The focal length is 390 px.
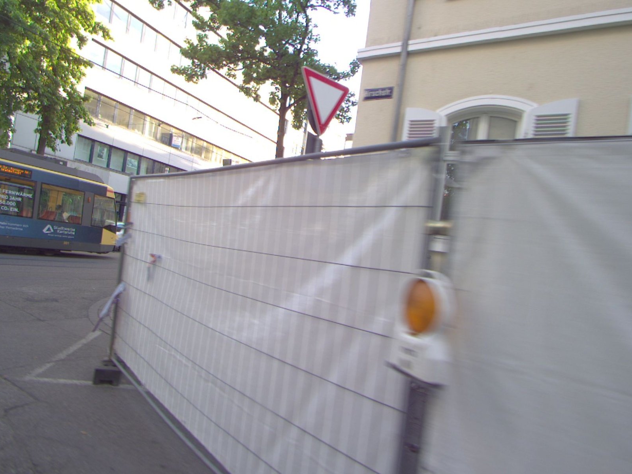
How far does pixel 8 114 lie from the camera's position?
16811 mm

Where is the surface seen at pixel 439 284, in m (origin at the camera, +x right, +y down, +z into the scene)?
(0.40, 0.15, 1.27)

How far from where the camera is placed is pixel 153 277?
342 cm

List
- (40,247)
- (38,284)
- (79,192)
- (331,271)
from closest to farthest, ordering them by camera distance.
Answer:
(331,271)
(38,284)
(40,247)
(79,192)

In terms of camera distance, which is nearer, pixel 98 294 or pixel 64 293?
pixel 64 293

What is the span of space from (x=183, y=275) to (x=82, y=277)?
9.20 m

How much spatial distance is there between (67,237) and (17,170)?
276 centimetres

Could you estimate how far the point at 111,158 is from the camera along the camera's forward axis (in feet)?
90.2

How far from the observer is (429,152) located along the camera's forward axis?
4.61ft

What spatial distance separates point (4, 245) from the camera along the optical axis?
40.5 feet

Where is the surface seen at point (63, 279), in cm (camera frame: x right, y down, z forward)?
(-665, 107, 989)

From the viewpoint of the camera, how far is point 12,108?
662 inches

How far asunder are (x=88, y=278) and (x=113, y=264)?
4.74m

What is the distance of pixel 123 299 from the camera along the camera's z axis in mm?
8281

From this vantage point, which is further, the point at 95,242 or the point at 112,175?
the point at 112,175

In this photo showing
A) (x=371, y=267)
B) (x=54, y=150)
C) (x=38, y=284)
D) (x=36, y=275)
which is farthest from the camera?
(x=54, y=150)

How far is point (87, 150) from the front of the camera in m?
26.0

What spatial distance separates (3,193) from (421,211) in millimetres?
15123

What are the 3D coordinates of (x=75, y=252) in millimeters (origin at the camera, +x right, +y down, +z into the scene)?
(-9252, 599, 14512)

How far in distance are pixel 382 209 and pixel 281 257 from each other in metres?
0.74

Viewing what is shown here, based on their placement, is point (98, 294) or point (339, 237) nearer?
point (339, 237)

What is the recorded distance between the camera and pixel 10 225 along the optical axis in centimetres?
1248

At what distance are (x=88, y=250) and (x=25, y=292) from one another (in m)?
8.35
